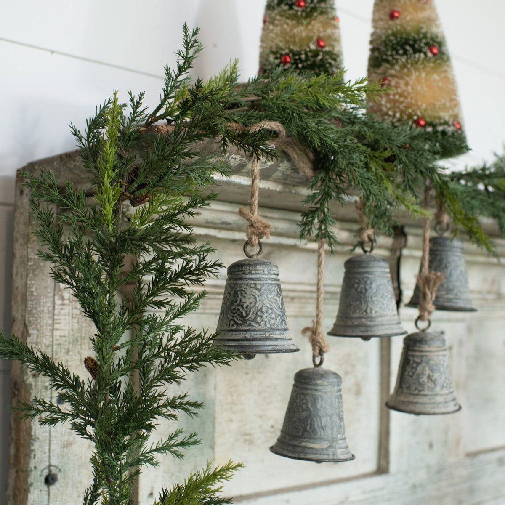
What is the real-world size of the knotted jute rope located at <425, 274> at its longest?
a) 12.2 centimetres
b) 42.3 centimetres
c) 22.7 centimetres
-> a)
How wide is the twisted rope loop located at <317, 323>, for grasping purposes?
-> 0.5 centimetres
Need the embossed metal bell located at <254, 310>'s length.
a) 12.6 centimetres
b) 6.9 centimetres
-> b)
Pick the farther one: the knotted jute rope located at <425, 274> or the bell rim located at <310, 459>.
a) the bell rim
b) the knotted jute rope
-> b)
